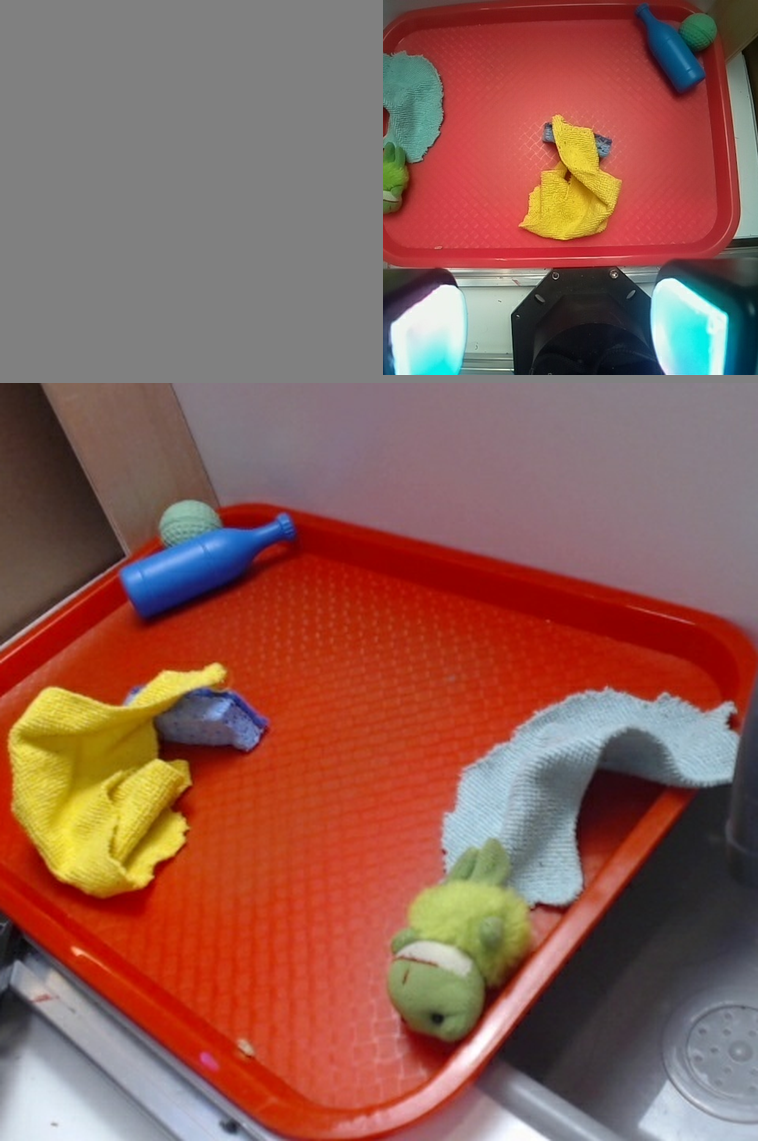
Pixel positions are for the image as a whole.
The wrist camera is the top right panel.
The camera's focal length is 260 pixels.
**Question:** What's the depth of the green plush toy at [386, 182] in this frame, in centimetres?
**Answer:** About 25.3 centimetres

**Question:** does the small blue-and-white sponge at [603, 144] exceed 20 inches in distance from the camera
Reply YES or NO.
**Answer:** NO

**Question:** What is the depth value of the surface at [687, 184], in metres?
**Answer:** About 0.303 metres

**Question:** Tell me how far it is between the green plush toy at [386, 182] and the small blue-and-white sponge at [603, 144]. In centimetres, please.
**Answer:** About 23.4 centimetres

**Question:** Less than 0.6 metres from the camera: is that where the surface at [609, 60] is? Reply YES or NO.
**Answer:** YES

